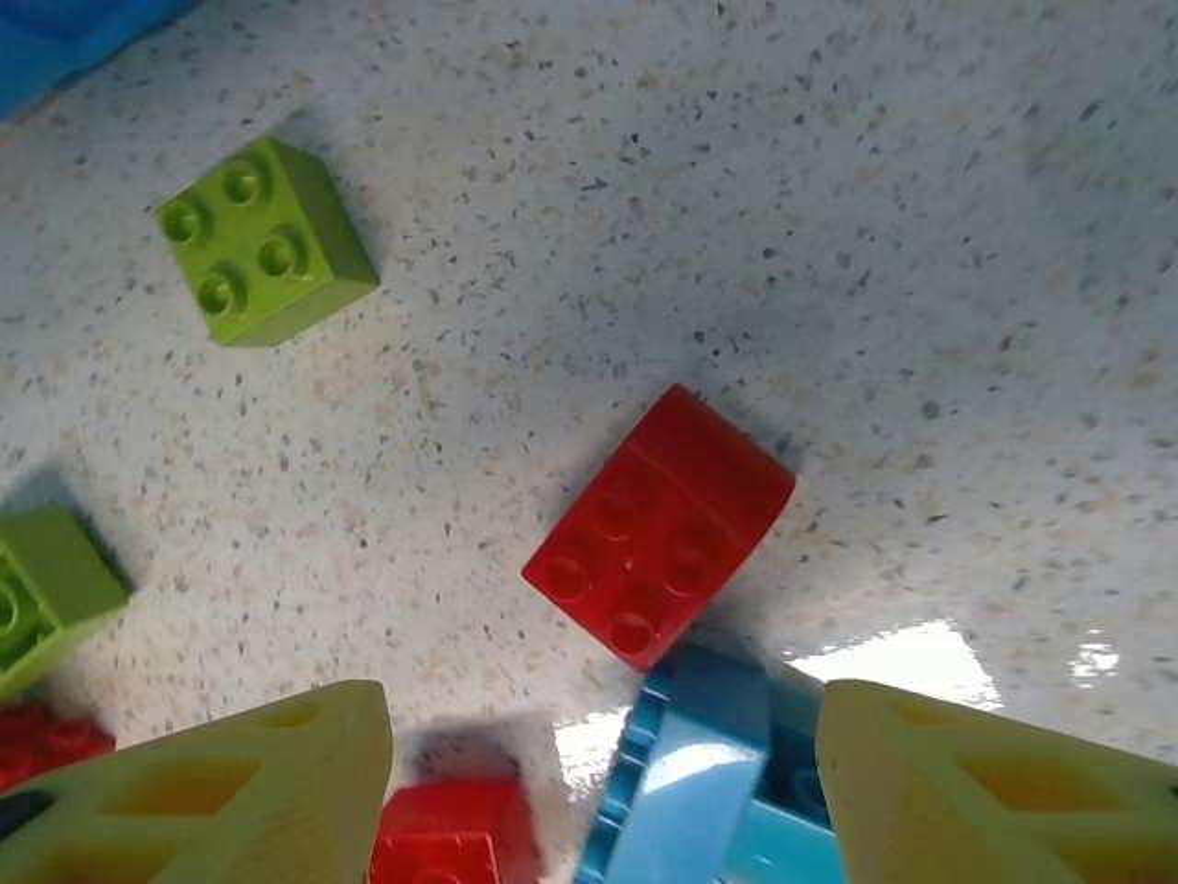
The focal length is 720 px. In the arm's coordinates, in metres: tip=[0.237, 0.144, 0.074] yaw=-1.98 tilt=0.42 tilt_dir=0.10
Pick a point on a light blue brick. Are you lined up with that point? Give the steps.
Light blue brick: pixel (691, 783)
Where the gripper would land: (651, 611)
Offset right in the image ~ 0.009 m
Offset up in the image ~ -0.028 m
Image right, in the arm's axes = (cos(yaw), sin(yaw)) = (cos(-1.98), sin(-1.98)) = (-0.398, -0.917)
Image up, in the arm's axes = (-sin(yaw), cos(yaw)) = (0.917, -0.398)
Move = offset right * image right + offset up * image up = 0.009 * (-0.398, -0.917) + (-0.028) * (0.917, -0.398) = (-0.029, 0.003) m
Target = tip + move = (0.237, 0.144) + (-0.029, 0.003) = (0.208, 0.147) m
Distance to move = sqrt((-0.029)**2 + 0.003**2) = 0.029 m
Lined up (within 0.02 m)? 0.029 >= 0.02, so no
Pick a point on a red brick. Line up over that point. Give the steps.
Red brick: pixel (661, 525)
Where the gripper would land: (651, 611)
Offset right in the image ~ 0.002 m
Offset up in the image ~ 0.016 m
Image right, in the arm's axes = (cos(yaw), sin(yaw)) = (cos(-1.98), sin(-1.98)) = (-0.398, -0.917)
Image up, in the arm's axes = (-sin(yaw), cos(yaw)) = (0.917, -0.398)
Move = offset right * image right + offset up * image up = 0.002 * (-0.398, -0.917) + 0.016 * (0.917, -0.398) = (0.014, -0.008) m
Target = tip + move = (0.237, 0.144) + (0.014, -0.008) = (0.251, 0.136) m
Distance to move = sqrt(0.014**2 + (-0.008)**2) = 0.016 m
Lined up before moving (within 0.02 m)? 0.016 < 0.02, so yes
